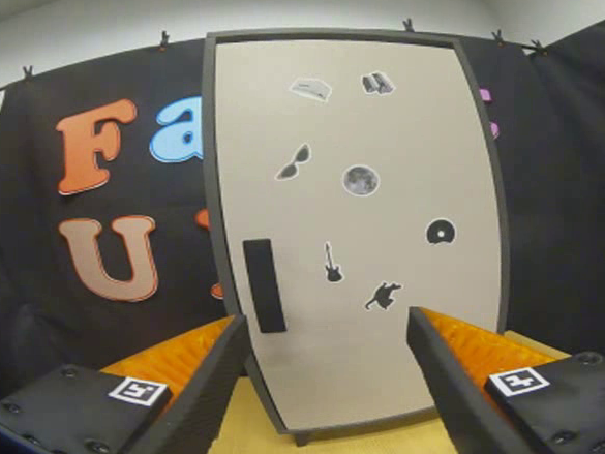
The estimated depth of the tall cabinet near (367, 231) from the camera is 0.445 m.
The dark upright handle near (263, 284) lies at roughly 0.428 m from the camera.
The depth at the spot at (357, 430) is 0.607 m.
